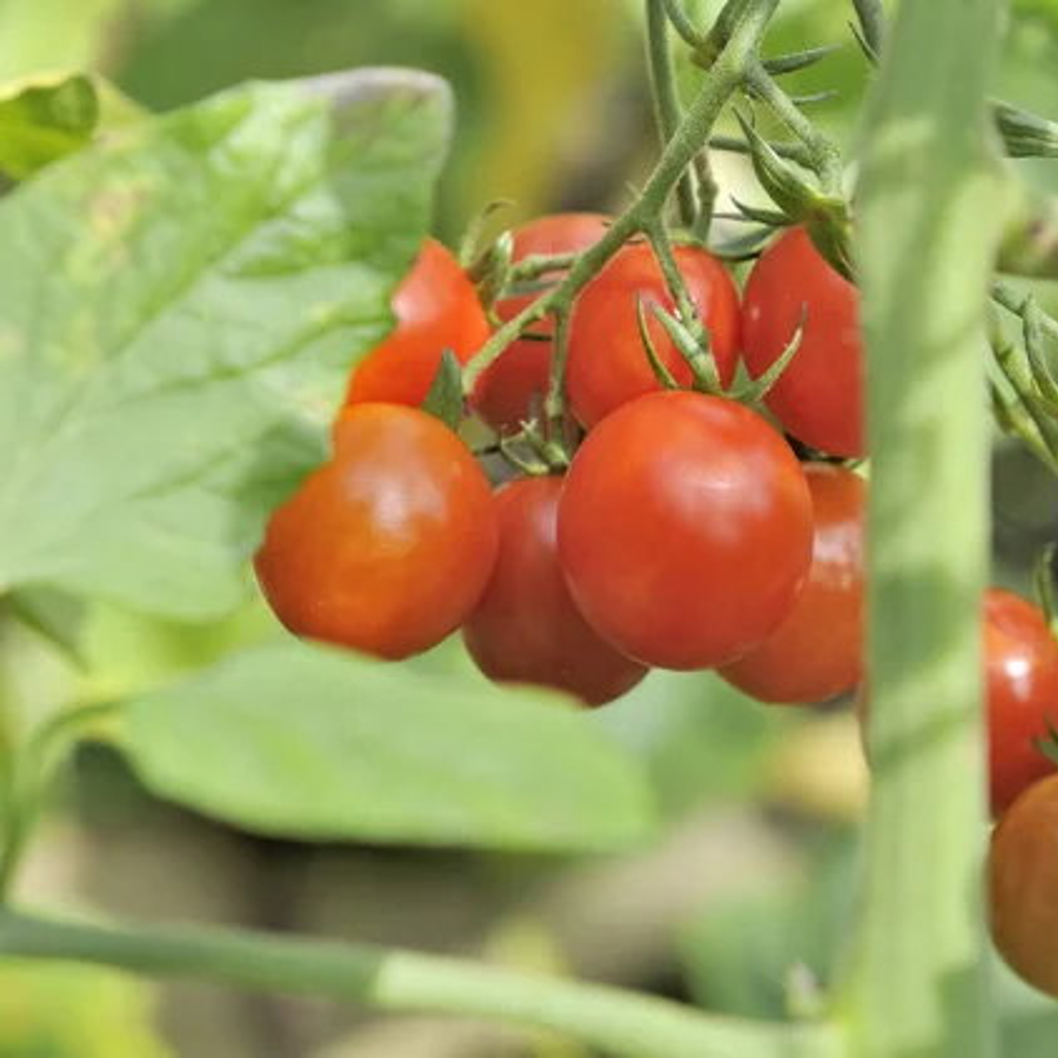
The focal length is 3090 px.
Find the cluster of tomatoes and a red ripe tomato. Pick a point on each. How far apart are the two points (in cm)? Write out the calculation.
Cluster of tomatoes: at (738, 575), depth ~ 33.9 cm
Red ripe tomato: at (685, 530), depth ~ 34.0 cm
Difference in the image plane ~ 0.8 cm
Depth difference = 34.0 - 33.9 = 0.1 cm
Straight-line distance = sqrt(difference in the image plane**2 + depth difference**2) = sqrt(0.8**2 + 0.1**2) = 0.8 cm
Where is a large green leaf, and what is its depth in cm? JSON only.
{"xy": [384, 758], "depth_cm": 31.9}
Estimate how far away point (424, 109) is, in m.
0.320
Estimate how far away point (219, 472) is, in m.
0.315
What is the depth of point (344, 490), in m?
0.338
